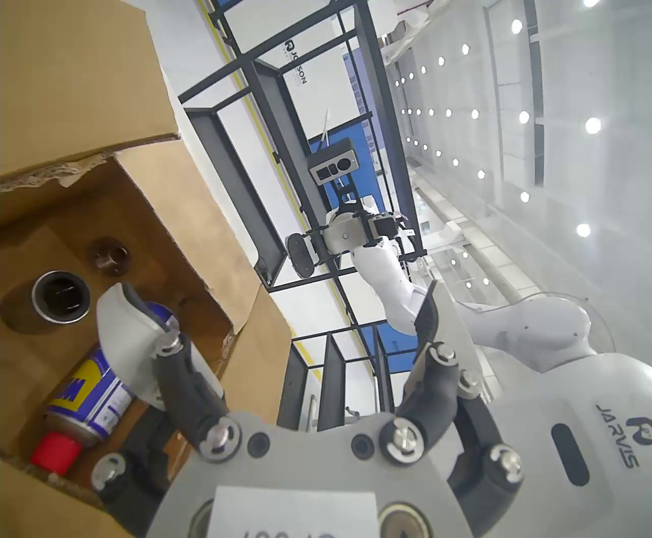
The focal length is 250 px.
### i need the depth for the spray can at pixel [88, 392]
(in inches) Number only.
8.6

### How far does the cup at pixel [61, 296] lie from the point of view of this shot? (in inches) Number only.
8.6

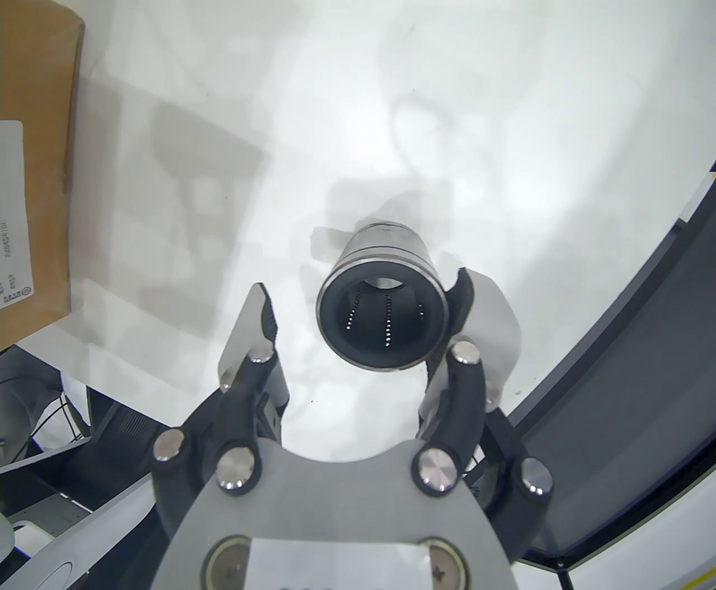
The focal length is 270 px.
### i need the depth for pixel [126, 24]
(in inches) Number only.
5.2

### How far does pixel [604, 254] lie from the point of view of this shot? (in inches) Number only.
5.5

